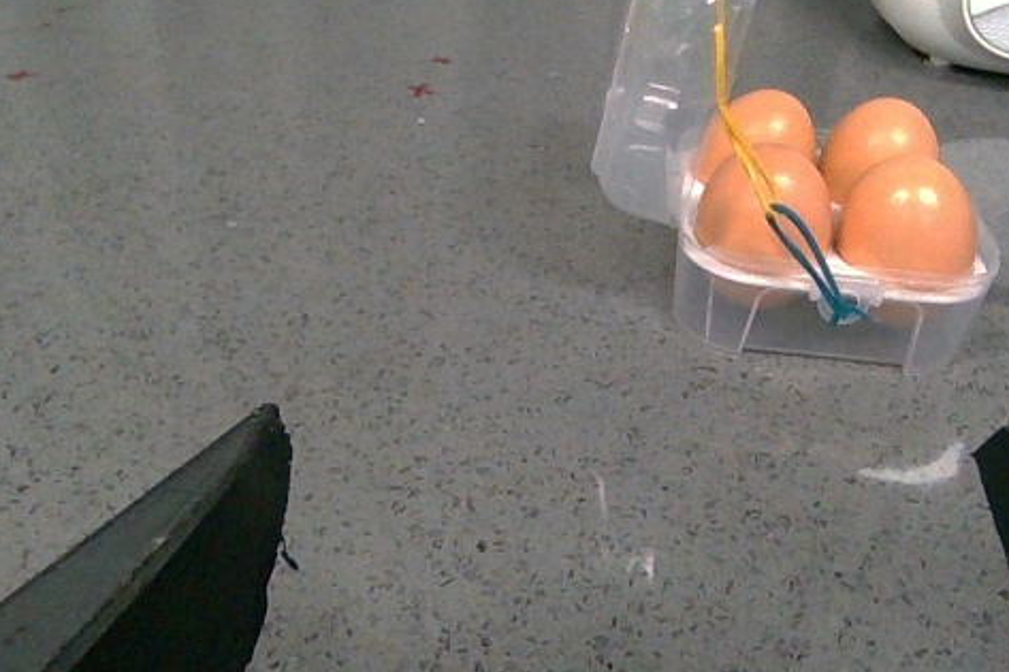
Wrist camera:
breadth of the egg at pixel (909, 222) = 38 millimetres.
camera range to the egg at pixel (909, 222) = 248 millimetres.
